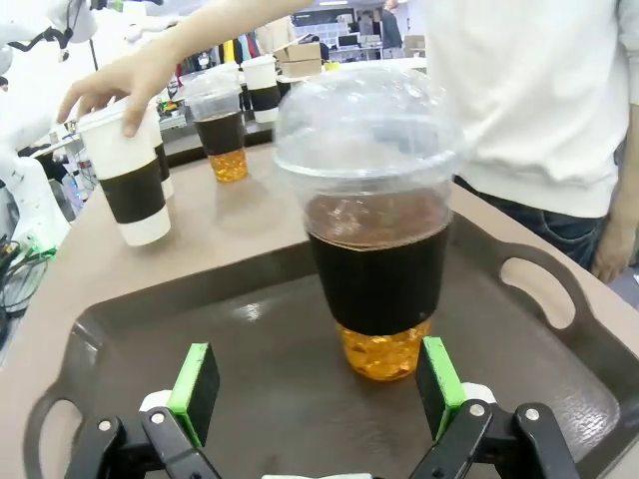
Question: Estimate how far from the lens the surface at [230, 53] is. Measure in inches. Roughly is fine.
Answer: 143 in.

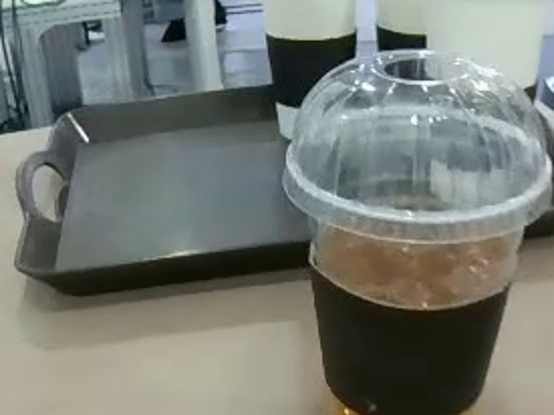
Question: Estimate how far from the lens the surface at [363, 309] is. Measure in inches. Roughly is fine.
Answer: 9 in.

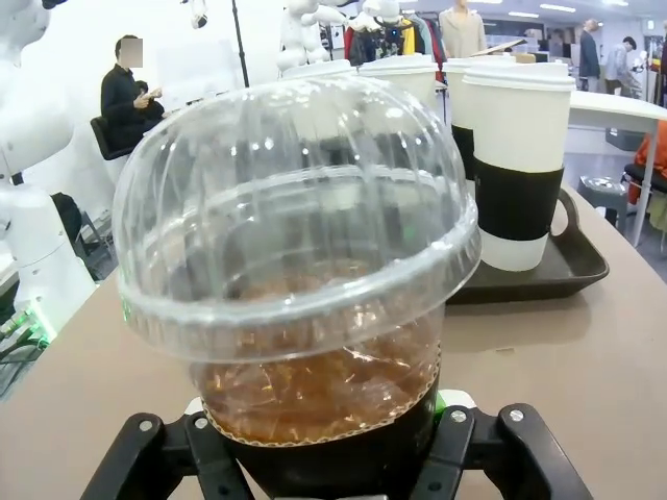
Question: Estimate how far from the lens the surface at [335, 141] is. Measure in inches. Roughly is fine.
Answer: 3 in.

